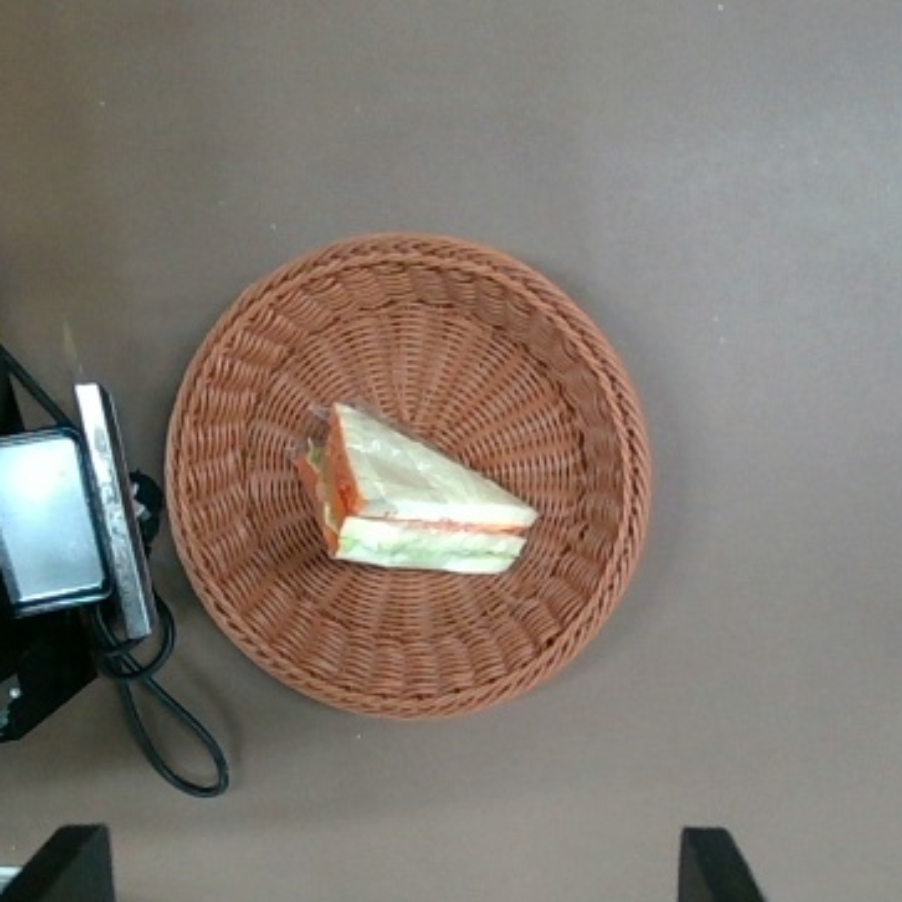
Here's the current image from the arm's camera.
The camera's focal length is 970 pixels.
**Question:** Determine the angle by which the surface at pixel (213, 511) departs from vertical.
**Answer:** 33°

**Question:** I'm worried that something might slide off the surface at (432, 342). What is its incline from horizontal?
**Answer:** 1°

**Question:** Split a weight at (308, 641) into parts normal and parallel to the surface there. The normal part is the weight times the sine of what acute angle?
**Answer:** 35°

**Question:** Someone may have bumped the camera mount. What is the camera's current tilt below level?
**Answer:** 83°

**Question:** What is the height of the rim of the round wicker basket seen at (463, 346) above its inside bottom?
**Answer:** 4 cm

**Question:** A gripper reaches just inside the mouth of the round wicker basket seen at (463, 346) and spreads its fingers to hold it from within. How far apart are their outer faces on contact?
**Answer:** 27 cm

